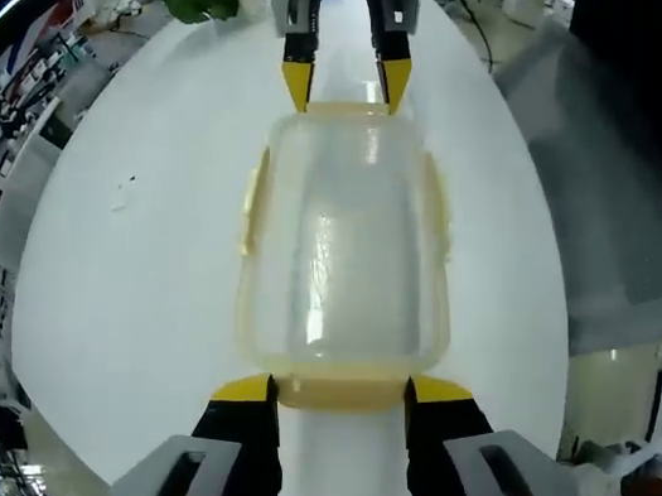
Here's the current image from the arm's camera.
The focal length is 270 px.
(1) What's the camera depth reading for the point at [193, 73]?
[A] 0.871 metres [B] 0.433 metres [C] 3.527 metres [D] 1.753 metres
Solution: [B]
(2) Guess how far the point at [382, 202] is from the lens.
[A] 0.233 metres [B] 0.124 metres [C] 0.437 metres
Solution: [A]
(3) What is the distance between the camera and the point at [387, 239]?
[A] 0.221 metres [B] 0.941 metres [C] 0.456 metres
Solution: [A]
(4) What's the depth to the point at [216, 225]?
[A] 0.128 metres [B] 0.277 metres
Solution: [B]
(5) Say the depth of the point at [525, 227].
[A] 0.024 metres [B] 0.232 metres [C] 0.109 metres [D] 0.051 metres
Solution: [B]
